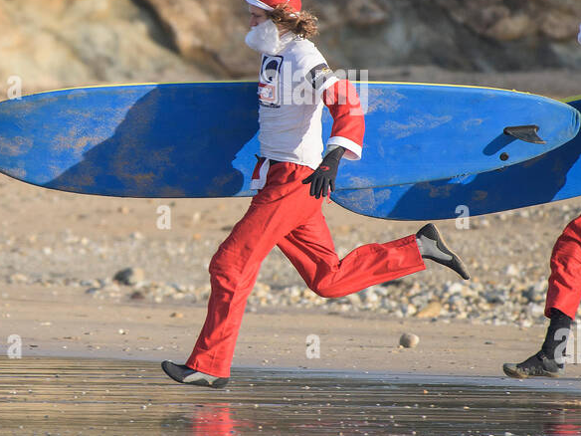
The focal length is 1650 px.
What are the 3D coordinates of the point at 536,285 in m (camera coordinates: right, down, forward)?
(1.51, 0.41, 10.17)

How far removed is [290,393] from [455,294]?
3826 mm

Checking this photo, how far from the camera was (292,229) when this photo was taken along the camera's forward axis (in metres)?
6.39

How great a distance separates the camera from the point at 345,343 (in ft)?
26.5

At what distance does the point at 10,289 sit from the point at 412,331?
10.1 ft

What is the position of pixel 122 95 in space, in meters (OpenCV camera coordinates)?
(-0.76, -0.56, 7.47)

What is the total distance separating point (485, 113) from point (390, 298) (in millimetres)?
2937

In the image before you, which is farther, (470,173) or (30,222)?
(30,222)

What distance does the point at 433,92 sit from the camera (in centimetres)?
748

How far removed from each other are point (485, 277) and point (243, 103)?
3.77m

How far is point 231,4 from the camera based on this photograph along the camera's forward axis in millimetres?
19441

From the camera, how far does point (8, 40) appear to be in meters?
18.6

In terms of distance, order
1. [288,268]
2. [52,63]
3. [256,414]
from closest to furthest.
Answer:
[256,414], [288,268], [52,63]

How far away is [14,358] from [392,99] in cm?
204

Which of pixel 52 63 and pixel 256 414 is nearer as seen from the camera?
pixel 256 414

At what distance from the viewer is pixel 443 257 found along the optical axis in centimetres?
685

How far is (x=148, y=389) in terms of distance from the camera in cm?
640

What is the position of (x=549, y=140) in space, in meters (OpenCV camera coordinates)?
(1.15, -0.34, 7.30)

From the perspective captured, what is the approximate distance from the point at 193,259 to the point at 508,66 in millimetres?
9161

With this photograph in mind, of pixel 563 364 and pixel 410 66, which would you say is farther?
pixel 410 66

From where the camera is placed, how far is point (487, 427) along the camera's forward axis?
557 centimetres

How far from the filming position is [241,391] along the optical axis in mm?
6393

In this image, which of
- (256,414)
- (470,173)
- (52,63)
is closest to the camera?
(256,414)
